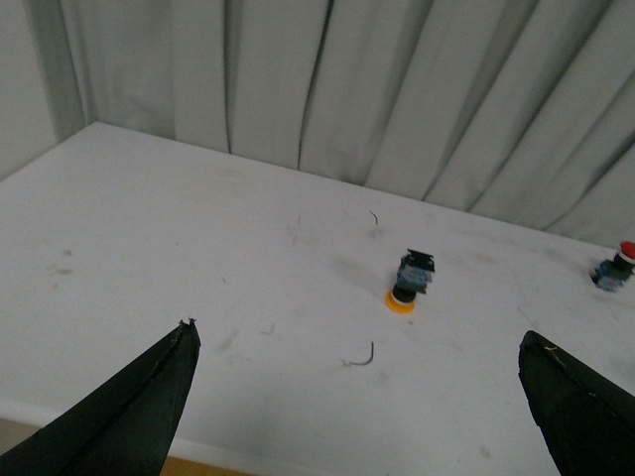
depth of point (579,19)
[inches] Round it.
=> about 19 in
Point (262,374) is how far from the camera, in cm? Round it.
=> about 39 cm
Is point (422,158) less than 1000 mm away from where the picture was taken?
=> yes
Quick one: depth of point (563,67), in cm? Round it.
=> about 53 cm
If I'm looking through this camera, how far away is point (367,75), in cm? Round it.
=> about 56 cm
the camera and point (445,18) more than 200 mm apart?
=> yes
